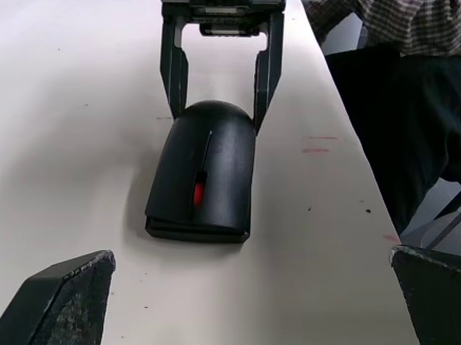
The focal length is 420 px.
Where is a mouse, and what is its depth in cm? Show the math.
Position in the image: (200, 189)
Edges: (157, 168), (252, 174)
Size in the image = √((252 - 157)² + (174 - 168)²) = 95 px
True size ≈ 5.5 cm
Depth = focal length · true size / size in the image = 420 · 5.5 / 95 = 24.3 cm
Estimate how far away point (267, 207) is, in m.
0.251
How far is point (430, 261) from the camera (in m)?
0.086
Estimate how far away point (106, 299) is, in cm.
9.8
